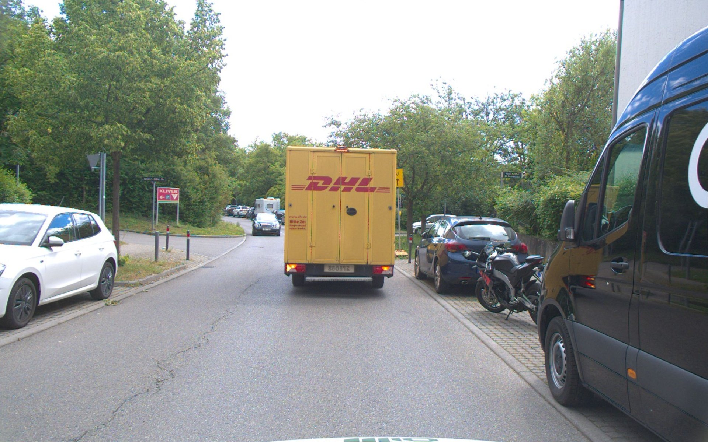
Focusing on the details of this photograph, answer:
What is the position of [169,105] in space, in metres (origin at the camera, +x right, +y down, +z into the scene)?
(-4.02, -2.26, 12.60)

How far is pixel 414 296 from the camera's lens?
11313 mm

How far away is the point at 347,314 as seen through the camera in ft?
29.9

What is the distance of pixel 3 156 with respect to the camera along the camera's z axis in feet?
65.3

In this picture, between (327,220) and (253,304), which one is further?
(327,220)

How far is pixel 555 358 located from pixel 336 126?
22.2 meters

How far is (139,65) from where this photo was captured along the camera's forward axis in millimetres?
11627

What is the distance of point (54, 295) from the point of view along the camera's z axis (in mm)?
8158

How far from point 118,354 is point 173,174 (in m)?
28.8

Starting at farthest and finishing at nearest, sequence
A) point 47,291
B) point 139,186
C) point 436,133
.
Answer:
1. point 139,186
2. point 436,133
3. point 47,291

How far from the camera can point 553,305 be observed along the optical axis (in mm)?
5270

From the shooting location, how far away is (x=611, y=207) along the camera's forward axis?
13.9ft

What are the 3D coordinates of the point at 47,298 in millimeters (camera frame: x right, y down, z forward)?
(-4203, 1037, 8000)

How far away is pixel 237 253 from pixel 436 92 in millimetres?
33541

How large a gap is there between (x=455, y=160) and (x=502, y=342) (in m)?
17.0

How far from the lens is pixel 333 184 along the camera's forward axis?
428 inches

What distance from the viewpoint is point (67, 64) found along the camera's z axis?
491 inches

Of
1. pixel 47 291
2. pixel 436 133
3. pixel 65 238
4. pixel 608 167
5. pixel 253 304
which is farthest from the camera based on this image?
pixel 436 133

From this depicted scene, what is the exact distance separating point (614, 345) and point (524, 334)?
3.72m

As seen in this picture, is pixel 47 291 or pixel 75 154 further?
pixel 75 154

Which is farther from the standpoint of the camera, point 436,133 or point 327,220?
point 436,133

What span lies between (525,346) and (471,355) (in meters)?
0.75

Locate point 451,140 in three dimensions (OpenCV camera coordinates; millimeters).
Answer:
(3675, -2954, 23835)
